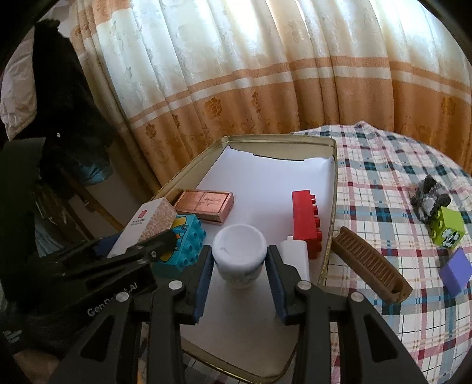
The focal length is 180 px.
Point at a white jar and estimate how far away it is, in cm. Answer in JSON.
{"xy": [239, 255], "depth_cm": 10.0}
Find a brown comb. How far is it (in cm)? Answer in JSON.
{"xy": [370, 264], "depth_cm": 12.0}
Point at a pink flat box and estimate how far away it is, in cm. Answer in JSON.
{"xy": [205, 204], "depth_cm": 21.9}
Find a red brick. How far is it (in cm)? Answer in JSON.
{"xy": [307, 223], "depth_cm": 14.4}
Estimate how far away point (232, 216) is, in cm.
21.5
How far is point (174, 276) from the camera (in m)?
0.153
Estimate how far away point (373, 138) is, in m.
0.271
